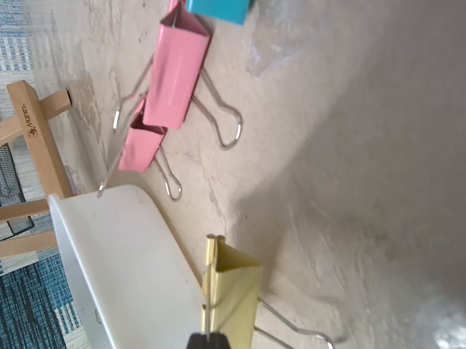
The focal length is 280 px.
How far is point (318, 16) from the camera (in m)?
0.081
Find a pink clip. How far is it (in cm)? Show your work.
Pixel: (183, 38)
Edge pixels: (153, 58), (201, 68)
Span in pixels = √((201 − 153)² + (68 − 58)²) = 49 px
Actual span ≈ 2.1 cm
Distance from the camera = focal length × actual span / span in pixels = 280 × 2.1 / 49 = 12.0 cm
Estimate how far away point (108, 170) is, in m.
0.304
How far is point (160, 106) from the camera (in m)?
0.140
